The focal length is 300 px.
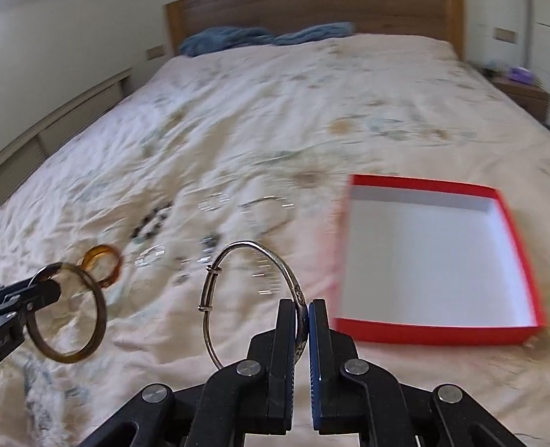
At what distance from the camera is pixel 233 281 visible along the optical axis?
1.100ft

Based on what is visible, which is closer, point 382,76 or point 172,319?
point 172,319

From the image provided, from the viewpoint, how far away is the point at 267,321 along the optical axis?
0.290 m

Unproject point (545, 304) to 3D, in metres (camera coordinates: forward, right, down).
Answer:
(0.217, 0.287, 0.086)

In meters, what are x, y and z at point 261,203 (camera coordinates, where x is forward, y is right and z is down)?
(0.420, -0.019, -0.028)

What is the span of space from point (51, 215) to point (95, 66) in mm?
1685

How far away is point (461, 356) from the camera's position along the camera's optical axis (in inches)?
8.33

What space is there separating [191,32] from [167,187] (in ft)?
5.597

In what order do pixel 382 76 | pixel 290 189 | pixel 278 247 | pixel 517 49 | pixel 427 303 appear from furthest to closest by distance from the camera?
pixel 517 49 → pixel 382 76 → pixel 290 189 → pixel 278 247 → pixel 427 303

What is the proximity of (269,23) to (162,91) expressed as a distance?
2.709 ft

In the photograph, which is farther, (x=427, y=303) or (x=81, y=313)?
(x=81, y=313)

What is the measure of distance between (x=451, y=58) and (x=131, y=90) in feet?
7.145

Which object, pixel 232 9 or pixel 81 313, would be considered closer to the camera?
pixel 81 313

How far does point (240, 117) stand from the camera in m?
0.695

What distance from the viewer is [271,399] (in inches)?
2.61

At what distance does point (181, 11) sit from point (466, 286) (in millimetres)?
2128

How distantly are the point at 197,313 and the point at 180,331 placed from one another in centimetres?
2.9

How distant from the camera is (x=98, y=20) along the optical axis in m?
1.484

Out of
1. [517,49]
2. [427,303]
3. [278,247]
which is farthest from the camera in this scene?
[517,49]

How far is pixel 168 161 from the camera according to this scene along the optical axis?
53.8 cm

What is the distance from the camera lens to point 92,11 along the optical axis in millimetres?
1406

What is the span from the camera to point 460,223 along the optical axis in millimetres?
333

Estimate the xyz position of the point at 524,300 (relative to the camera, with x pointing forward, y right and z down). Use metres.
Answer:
(0.224, 0.254, 0.078)
